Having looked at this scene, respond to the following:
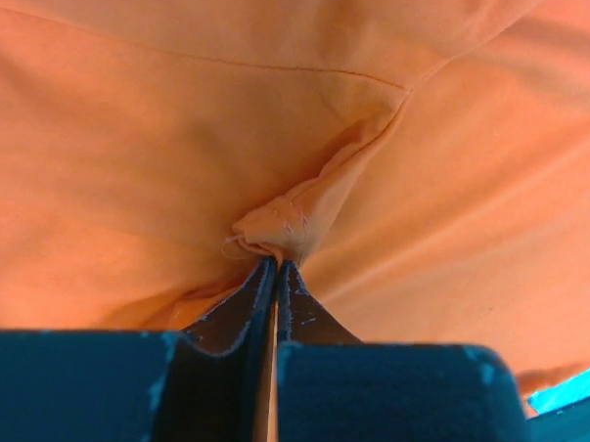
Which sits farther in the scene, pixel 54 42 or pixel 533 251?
pixel 533 251

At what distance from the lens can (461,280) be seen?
192 millimetres

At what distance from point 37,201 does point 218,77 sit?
6.9 centimetres

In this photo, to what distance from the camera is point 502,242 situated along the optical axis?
0.602ft

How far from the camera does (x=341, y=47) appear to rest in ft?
0.377

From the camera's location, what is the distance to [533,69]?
0.136m

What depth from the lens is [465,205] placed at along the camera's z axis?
0.164 metres

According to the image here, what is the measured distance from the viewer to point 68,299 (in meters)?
0.142

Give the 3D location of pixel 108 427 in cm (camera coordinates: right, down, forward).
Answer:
(-1.5, 1.6, 3.0)

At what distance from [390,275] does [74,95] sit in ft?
0.464

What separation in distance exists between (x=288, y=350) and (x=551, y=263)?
21.6 cm

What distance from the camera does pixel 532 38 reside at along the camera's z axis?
0.129 m

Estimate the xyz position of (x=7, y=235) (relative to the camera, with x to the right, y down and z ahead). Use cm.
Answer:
(-9.4, 0.5, 12.3)

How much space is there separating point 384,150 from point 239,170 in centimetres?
5.3

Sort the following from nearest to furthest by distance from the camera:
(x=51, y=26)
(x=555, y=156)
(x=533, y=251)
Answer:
(x=51, y=26) < (x=555, y=156) < (x=533, y=251)

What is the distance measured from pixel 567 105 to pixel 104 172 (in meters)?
0.172

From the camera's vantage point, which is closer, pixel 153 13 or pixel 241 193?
pixel 153 13

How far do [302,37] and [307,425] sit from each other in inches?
4.24

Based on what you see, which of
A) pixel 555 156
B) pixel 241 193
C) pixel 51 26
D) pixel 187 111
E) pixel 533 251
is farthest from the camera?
pixel 533 251

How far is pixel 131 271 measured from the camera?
14.2 centimetres

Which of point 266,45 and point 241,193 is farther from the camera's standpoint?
point 241,193

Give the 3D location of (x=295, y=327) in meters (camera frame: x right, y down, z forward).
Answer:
(0.000, 0.023, 0.083)

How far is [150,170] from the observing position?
12.2 cm
